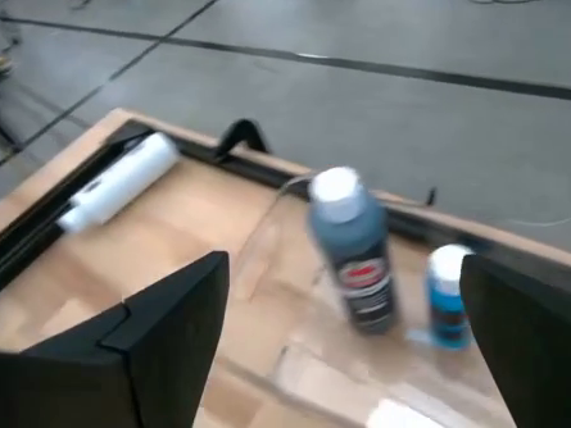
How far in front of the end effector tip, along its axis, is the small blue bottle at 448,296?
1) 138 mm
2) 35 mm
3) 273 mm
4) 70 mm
1)
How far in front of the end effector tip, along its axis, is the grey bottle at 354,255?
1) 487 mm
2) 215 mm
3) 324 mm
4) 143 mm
4)
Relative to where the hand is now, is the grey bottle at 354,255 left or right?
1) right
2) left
1)
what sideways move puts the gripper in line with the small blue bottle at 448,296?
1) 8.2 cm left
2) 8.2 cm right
2)
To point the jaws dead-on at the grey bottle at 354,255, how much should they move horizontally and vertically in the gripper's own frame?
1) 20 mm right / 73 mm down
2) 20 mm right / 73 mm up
1)
